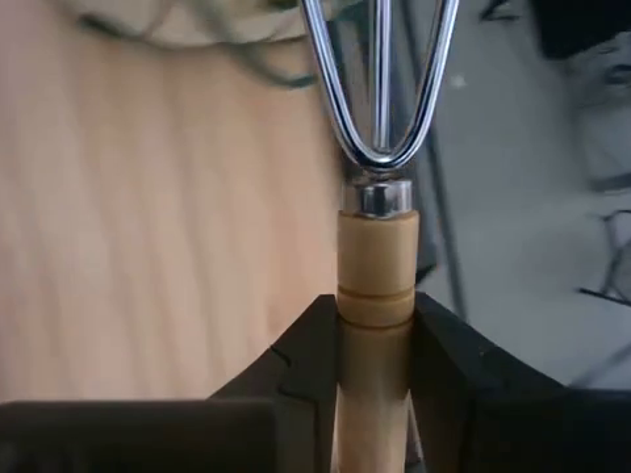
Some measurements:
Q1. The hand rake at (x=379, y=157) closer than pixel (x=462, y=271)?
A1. yes

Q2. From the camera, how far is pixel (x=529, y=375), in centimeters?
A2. about 6 centimeters

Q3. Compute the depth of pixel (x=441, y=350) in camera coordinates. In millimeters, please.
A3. about 74 millimeters

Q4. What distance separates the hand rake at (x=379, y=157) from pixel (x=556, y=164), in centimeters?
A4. about 233 centimeters

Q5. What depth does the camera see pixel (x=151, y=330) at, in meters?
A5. about 0.28 meters

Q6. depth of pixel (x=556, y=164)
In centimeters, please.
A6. about 207 centimeters

